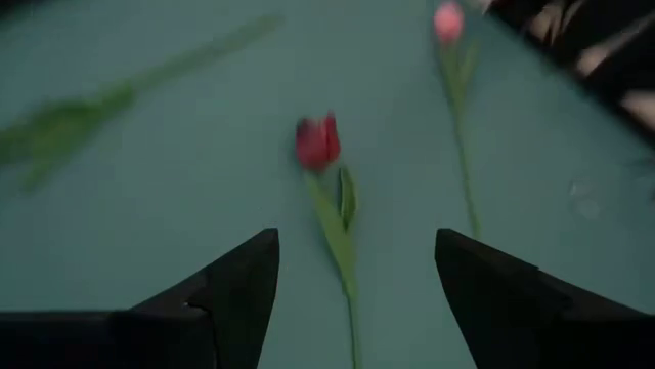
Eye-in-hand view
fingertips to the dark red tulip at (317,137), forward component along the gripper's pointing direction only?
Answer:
About 7.0 in
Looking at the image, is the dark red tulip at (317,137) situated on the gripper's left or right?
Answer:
Left
